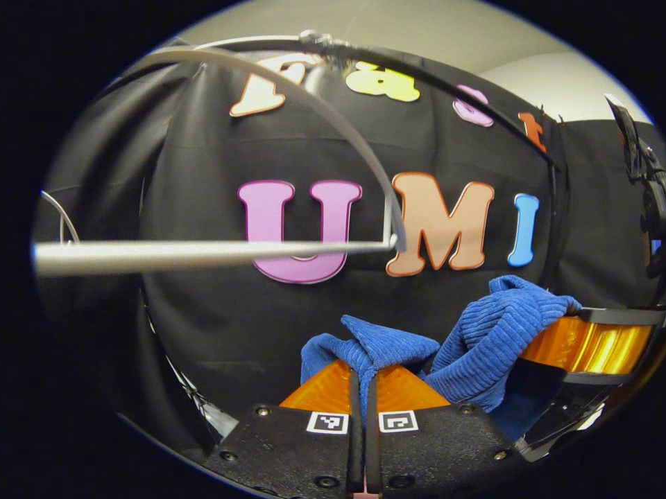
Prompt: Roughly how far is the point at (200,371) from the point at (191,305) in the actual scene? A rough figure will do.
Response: 11 inches

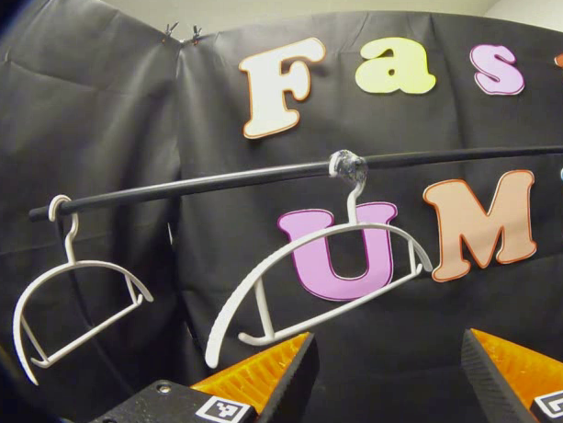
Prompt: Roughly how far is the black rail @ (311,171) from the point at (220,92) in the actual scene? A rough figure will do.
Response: 26 inches

